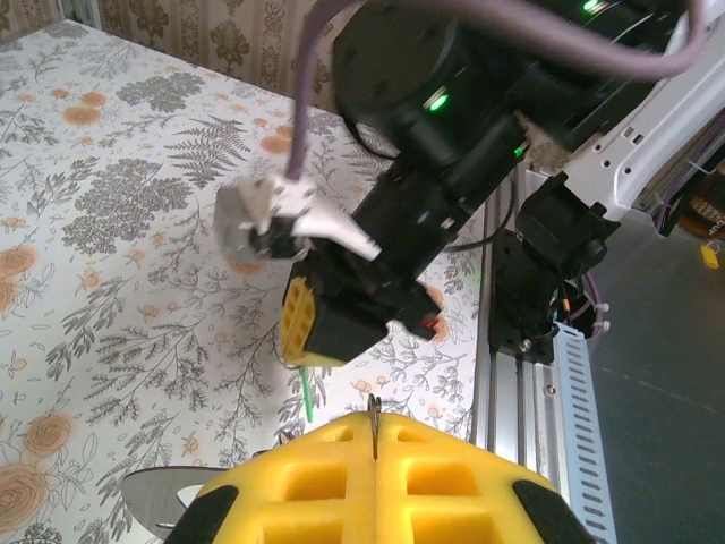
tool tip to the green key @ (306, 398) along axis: 0.22 m
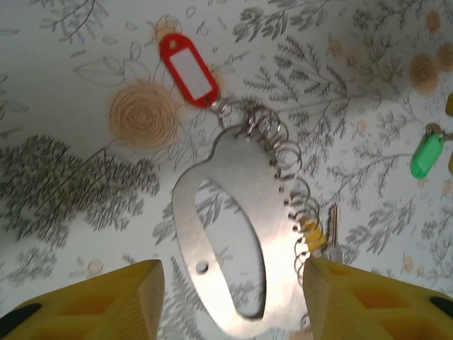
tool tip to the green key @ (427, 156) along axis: 0.16 m
